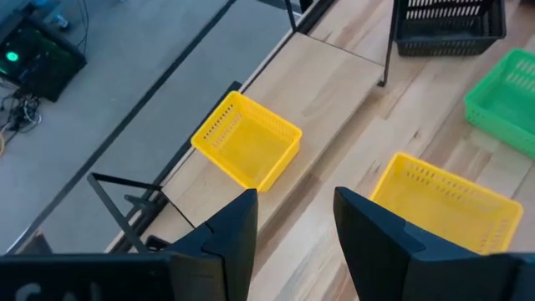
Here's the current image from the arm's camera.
The yellow basket at pixel [246, 138] is on the left or the right of the end effector?
left
What is the projected distance from the fingertips to the yellow basket at pixel [246, 138] along the approach direction? A rough figure will do.
approximately 365mm
